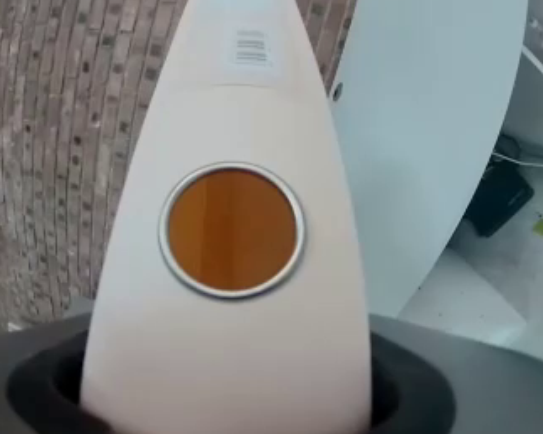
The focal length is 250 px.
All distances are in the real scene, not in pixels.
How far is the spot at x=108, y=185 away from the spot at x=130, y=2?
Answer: about 65.9 cm
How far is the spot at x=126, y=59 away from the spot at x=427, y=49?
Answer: about 83.0 cm
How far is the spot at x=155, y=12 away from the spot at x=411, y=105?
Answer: about 77.3 cm
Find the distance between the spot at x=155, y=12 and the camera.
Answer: about 58.8 cm
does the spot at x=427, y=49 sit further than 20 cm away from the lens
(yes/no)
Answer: yes
